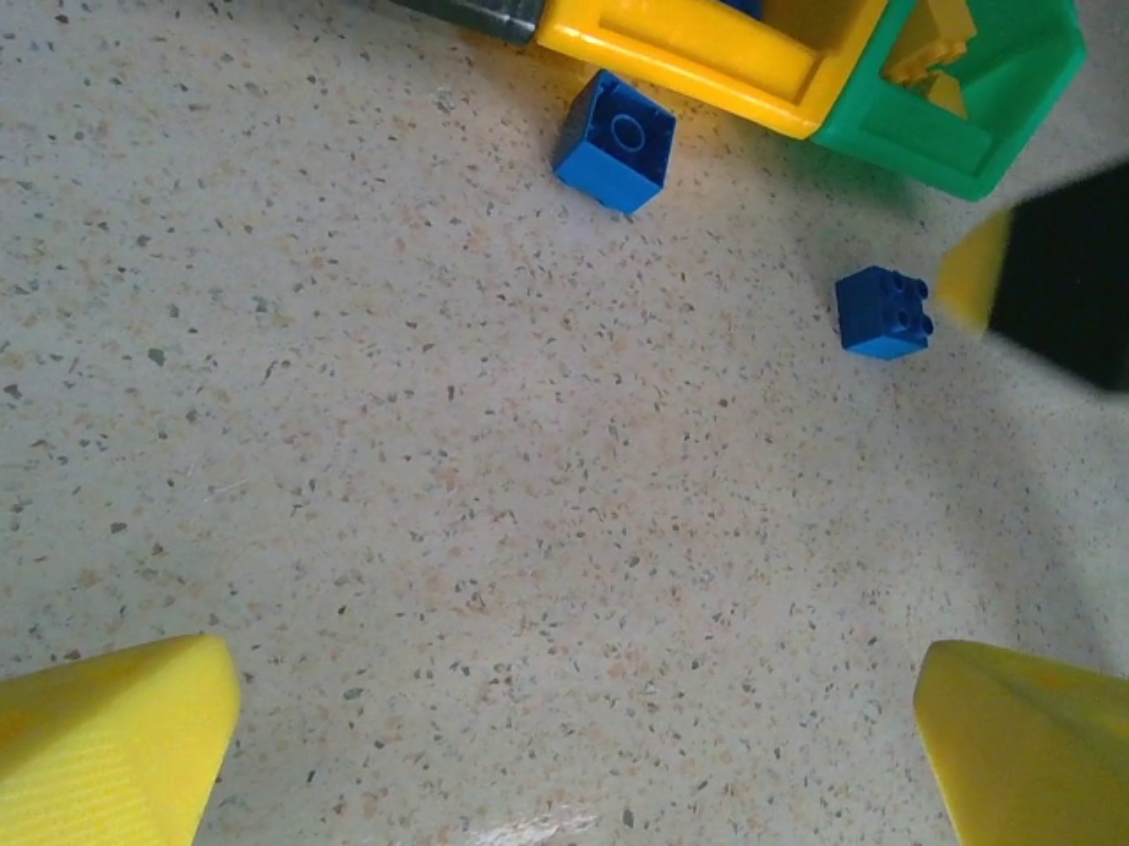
### Were the photo reflected across its vertical midline, where would the green bin @ column 1025, row 53 end up, left or right?
left

### Suppose the yellow bin @ column 778, row 71 and a cup placed at the exact middle of the image trade positions. Which way does the yellow bin @ column 778, row 71 travel, right or left?
left

